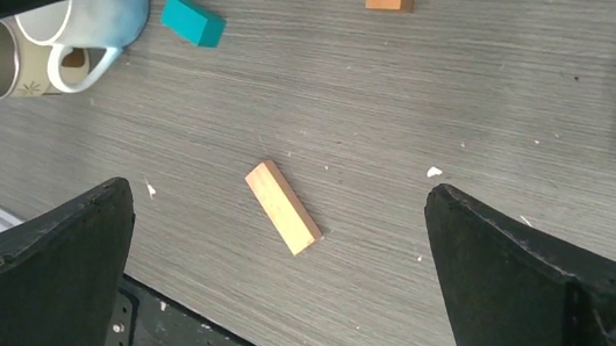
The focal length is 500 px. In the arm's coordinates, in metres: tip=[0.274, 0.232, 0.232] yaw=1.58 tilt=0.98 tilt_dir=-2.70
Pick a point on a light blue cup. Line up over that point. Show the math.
Light blue cup: pixel (97, 20)
Going straight down, the gripper lands at: (458, 155)
Offset right in the picture: about -0.286 m
Offset up in the picture: about 0.111 m
Picture right, in the arm's axes = (cos(yaw), sin(yaw)) = (cos(1.58), sin(1.58)) = (-0.009, 1.000)
Picture up, in the arm's axes = (-sin(yaw), cos(yaw)) = (-1.000, -0.009)
Move = offset right * picture right + offset up * picture up = -0.286 * (-0.009, 1.000) + 0.111 * (-1.000, -0.009) = (-0.108, -0.287) m
Goal = tip + move = (0.274, 0.232) + (-0.108, -0.287) = (0.166, -0.055) m
Length of the move = sqrt((-0.108)^2 + (-0.287)^2) = 0.307 m
Already lined up (within 0.02 m)? 0.307 >= 0.02, so no
